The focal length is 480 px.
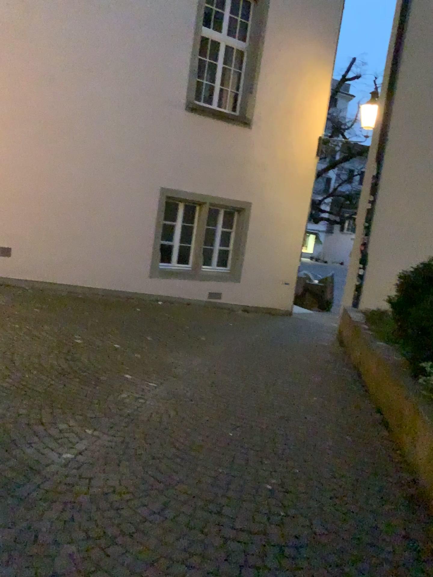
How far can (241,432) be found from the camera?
3.55 m

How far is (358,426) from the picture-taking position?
399cm

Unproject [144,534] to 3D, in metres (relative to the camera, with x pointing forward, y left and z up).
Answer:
(2.25, 0.34, -1.18)

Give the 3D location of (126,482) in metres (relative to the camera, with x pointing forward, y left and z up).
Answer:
(2.68, 0.50, -1.12)

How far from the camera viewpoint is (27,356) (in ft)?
14.5

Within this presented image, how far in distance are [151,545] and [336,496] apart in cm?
117

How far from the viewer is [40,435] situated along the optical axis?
10.1 feet

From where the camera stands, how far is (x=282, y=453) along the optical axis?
129 inches

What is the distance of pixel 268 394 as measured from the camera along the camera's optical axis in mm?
4555

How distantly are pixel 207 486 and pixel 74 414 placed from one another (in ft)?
4.14

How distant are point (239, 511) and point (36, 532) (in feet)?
3.28

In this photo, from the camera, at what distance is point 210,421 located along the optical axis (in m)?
3.72

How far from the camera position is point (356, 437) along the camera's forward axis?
12.3ft

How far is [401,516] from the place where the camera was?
264 centimetres

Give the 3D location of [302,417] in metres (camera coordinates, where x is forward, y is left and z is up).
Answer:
(4.03, -0.73, -1.13)
